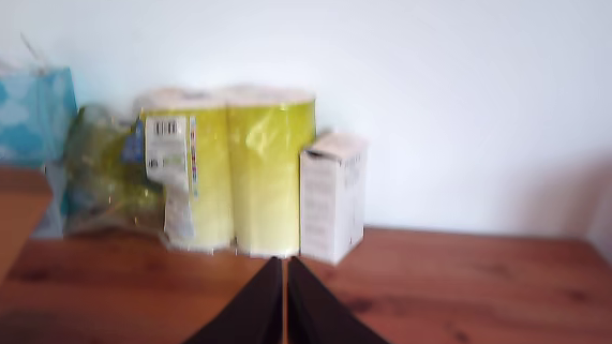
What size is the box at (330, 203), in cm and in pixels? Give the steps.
Physical size ≈ 17.7 cm
Edges: (328, 261), (334, 133)
Size in the image = √((334 − 328)² + (261 − 133)²) = 128 px
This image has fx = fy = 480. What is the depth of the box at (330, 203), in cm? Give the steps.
Depth = focal length × physical size ÷ size in the image = 480 × 17.7 ÷ 128 = 66.4 cm
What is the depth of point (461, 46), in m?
0.65
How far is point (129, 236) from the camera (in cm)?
74.7
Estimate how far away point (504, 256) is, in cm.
65.8
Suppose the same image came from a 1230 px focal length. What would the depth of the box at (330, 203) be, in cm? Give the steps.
Depth = focal length × physical size ÷ size in the image = 1230 × 17.7 ÷ 128 = 170.1 cm
